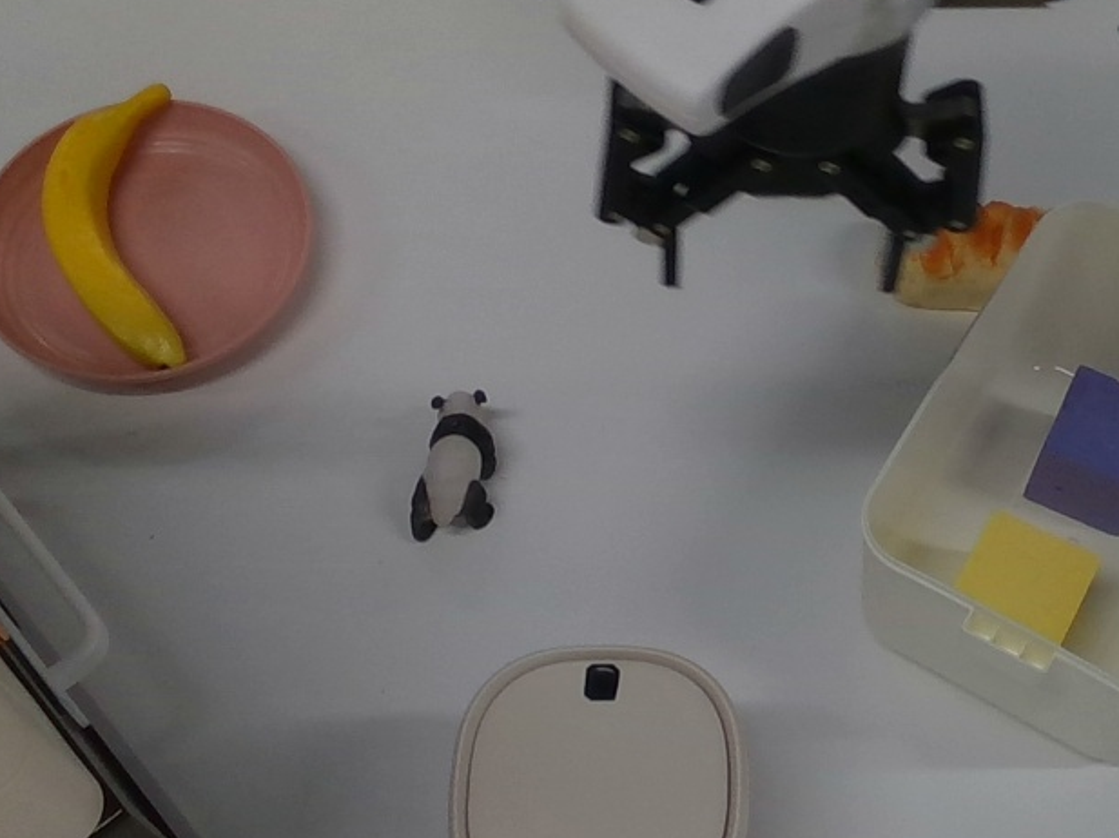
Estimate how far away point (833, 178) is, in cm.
60.6
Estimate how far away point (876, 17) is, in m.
0.509
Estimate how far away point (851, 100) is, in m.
0.551
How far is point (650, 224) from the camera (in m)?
0.641
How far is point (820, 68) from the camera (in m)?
0.532
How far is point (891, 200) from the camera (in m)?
0.625
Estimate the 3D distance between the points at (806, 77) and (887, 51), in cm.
2.9
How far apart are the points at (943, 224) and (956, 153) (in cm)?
4.8
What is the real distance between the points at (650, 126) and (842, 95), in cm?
9.0
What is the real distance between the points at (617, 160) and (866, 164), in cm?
9.4
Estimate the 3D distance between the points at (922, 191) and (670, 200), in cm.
10.1
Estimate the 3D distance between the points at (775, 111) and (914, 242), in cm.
12.5
